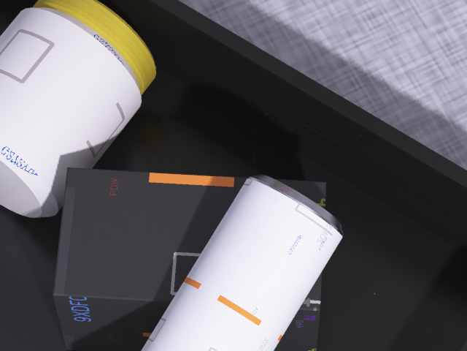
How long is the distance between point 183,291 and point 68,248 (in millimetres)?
71

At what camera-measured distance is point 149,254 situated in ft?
3.00

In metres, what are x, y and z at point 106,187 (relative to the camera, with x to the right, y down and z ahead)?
(-0.062, 0.006, 0.930)

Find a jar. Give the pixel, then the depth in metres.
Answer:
(63, 96), 0.954 metres

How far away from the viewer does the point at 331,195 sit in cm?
101.3

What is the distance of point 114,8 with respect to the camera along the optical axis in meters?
1.02

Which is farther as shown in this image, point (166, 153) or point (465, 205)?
point (166, 153)

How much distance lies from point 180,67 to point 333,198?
0.11 m

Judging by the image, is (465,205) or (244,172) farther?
(244,172)

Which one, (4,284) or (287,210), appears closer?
(287,210)

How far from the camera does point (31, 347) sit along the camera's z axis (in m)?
0.98

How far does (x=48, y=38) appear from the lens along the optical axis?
0.96 m

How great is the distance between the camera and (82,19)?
97.2 cm

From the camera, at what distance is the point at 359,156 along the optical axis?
98.1 centimetres

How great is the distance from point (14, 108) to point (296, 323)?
178 millimetres

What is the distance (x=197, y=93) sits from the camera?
3.412 ft

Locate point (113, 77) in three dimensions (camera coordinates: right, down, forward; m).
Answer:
(-0.062, -0.050, 0.969)

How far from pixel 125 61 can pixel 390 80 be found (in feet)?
0.52
